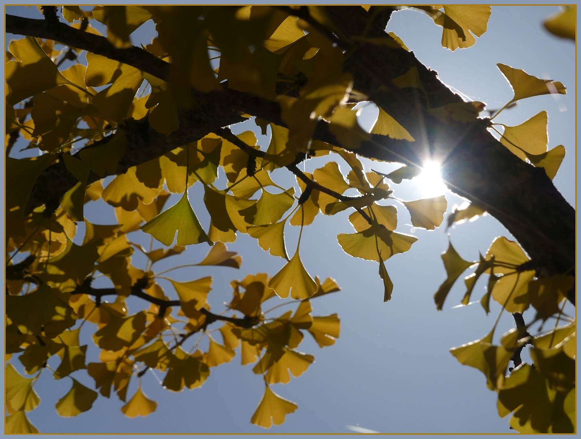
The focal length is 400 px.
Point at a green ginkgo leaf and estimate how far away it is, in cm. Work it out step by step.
Position in the image: (178, 224)
Opposite edges: (141, 225), (201, 226)
Span in the image = √((201 − 141)² + (226 − 225)²) = 60 px
Real span ≈ 5.1 cm
Depth = focal length × real span ÷ span in the image = 400 × 5.1 ÷ 60 = 34.0 cm
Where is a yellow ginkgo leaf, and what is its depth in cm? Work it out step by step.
Position in the image: (375, 242)
Opposite edges: (339, 244), (417, 240)
Span in the image = √((417 − 339)² + (244 − 240)²) = 78 px
Real span ≈ 6.3 cm
Depth = focal length × real span ÷ span in the image = 400 × 6.3 ÷ 78 = 32.3 cm
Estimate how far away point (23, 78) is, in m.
0.316
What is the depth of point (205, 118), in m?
0.292
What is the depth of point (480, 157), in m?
0.212
